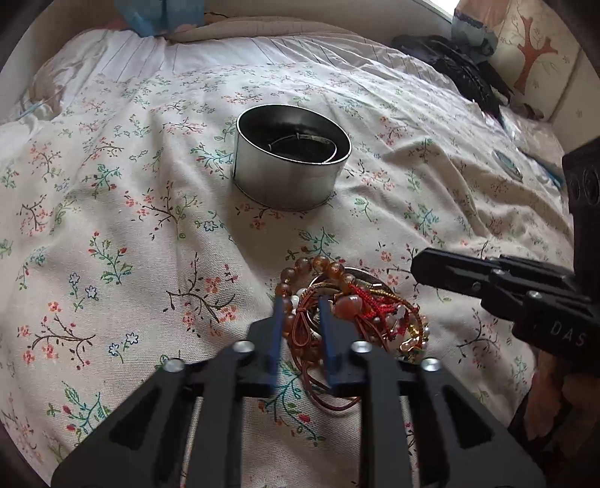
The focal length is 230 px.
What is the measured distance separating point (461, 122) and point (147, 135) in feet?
2.219

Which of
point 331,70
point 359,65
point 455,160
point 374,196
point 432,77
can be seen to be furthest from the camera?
point 432,77

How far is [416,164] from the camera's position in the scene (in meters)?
0.250

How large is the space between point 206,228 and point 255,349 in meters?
0.098

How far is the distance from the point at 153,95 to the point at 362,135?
35.5 cm

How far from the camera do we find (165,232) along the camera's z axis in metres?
0.159

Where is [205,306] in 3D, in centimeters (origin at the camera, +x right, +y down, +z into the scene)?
(-5.4, 3.6, 12.4)

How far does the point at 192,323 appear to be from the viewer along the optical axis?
0.413ft

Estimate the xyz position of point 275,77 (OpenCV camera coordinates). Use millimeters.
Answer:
(-43, -314, 352)

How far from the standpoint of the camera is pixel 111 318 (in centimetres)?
10.9

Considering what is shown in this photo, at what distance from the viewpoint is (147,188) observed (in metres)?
0.180

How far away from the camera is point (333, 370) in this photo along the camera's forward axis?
71 mm

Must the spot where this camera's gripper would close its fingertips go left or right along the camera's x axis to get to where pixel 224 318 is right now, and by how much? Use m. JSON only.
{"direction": "left", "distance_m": 0.040}

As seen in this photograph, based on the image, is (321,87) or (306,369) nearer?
(306,369)

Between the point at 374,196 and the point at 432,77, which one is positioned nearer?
the point at 374,196

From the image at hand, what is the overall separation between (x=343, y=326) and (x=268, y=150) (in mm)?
183

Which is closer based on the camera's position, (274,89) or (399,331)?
(399,331)

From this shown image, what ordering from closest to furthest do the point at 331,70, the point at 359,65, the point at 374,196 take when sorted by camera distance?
the point at 374,196 → the point at 331,70 → the point at 359,65

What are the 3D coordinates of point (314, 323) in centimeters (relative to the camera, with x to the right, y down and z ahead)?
(0.9, 4.5, 12.6)

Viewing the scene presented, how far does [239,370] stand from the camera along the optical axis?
0.223ft

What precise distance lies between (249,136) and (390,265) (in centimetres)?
16.5

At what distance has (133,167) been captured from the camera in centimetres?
18.6

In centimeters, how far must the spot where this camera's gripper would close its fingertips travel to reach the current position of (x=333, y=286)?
2.7

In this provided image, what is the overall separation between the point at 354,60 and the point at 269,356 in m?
0.759

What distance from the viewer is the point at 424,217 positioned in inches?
8.51

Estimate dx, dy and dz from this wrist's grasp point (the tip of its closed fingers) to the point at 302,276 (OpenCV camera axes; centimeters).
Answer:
(0.3, -1.4, 2.3)

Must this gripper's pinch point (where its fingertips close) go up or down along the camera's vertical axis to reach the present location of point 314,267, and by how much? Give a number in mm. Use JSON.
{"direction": "up", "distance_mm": 20}
